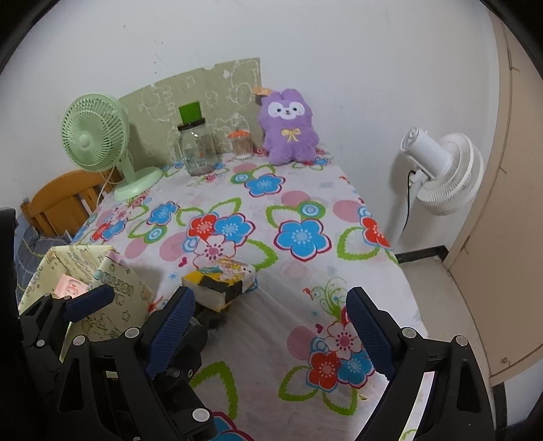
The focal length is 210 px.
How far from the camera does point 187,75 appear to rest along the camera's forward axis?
1.415 ft

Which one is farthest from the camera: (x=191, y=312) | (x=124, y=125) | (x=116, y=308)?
(x=124, y=125)

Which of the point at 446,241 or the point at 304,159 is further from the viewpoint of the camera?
the point at 446,241

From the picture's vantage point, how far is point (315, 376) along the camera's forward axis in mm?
159

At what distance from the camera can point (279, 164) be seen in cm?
48.1

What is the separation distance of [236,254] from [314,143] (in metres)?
0.347

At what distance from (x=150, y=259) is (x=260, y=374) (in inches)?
9.60

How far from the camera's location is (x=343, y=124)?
0.551 meters

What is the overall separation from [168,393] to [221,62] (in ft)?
2.123

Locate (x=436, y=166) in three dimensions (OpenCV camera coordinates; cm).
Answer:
(48.0, -19.0, 43.4)

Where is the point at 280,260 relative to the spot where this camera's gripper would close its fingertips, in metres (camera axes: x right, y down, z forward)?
(0.014, -0.001, 0.141)

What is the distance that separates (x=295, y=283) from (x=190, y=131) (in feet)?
1.349

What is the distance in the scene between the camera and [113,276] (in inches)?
6.74

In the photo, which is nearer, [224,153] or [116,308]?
[116,308]

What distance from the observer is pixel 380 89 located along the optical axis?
46.2cm

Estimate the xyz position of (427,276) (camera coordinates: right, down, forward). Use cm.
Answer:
(92.7, 25.7, 95.1)

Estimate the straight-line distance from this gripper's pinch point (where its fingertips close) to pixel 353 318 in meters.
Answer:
0.054

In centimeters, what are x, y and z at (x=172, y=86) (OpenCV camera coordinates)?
(-27.9, -42.1, 44.7)

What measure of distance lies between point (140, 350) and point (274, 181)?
1.317ft

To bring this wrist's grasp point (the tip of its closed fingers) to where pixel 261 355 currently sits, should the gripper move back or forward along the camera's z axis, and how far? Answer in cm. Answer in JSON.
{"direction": "forward", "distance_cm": 5.2}

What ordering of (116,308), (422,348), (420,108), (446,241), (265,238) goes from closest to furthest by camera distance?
(422,348), (116,308), (265,238), (420,108), (446,241)

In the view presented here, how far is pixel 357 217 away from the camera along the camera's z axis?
316 millimetres

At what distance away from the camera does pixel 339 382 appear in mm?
150

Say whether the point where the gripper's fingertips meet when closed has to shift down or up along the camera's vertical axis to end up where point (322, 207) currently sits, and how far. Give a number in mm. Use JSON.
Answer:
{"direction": "up", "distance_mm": 79}

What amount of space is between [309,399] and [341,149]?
0.658 meters

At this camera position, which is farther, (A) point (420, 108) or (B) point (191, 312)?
(A) point (420, 108)

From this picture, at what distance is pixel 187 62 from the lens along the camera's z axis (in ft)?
1.326
